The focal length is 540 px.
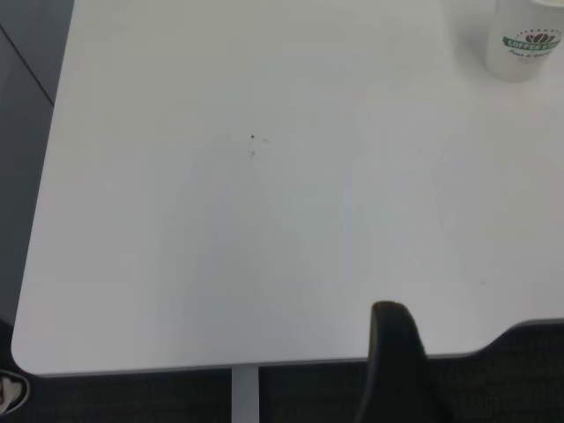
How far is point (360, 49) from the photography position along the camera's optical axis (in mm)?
614

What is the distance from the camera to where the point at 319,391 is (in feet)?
4.20

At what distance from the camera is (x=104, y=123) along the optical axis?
0.59 metres

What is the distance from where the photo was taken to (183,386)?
131.6cm

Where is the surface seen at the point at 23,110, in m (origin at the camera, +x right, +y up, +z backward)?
(-0.462, 0.188, -0.953)

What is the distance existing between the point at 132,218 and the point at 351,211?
215mm

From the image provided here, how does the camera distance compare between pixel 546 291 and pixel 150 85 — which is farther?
pixel 150 85

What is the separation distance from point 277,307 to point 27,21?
76.5 cm

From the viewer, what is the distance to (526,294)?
477mm

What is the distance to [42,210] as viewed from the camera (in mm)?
544

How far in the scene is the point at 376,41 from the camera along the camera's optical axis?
0.62 metres

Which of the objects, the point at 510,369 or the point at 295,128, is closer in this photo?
the point at 295,128

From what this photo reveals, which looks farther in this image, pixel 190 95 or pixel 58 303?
pixel 190 95

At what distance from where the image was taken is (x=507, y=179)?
0.53m

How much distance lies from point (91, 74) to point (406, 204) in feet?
1.26

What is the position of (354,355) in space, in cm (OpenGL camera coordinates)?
(5.7, -11.8, -46.2)

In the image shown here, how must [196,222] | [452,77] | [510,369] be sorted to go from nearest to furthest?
[196,222]
[452,77]
[510,369]

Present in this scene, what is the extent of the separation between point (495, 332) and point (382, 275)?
10.6cm

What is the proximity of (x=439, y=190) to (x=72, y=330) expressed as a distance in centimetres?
36.5

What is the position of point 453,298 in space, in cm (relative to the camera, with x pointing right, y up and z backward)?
(14.6, -7.1, -48.0)

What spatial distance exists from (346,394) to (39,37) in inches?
38.85

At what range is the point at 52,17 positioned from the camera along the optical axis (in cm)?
100.6

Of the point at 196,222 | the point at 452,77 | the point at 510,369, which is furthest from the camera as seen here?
the point at 510,369
